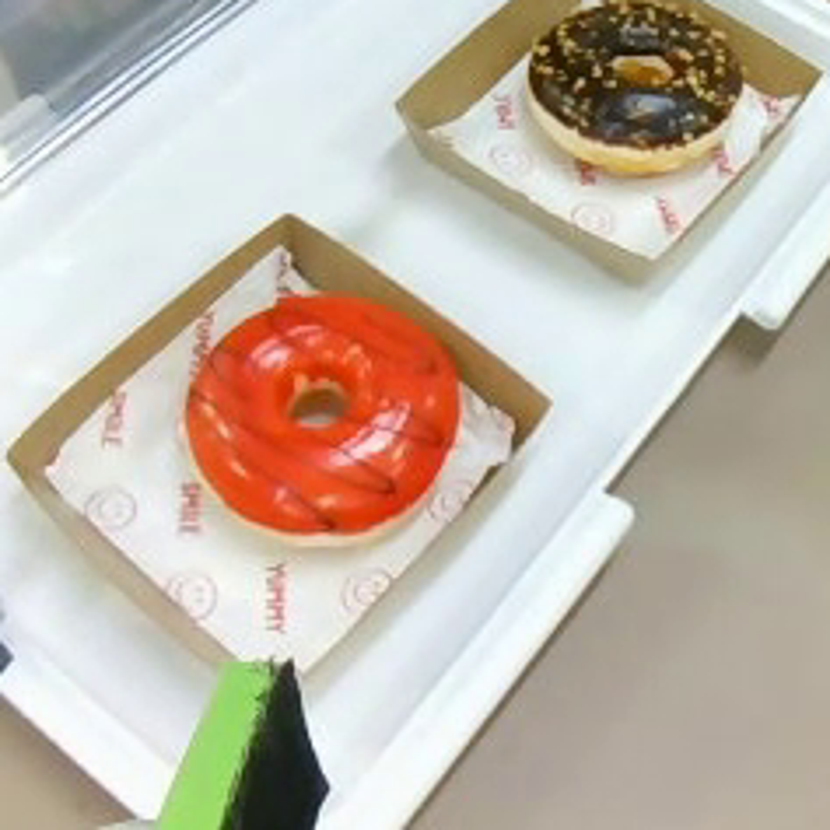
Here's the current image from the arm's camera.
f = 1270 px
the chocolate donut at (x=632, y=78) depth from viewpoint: 55 cm
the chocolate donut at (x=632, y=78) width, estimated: 9 cm
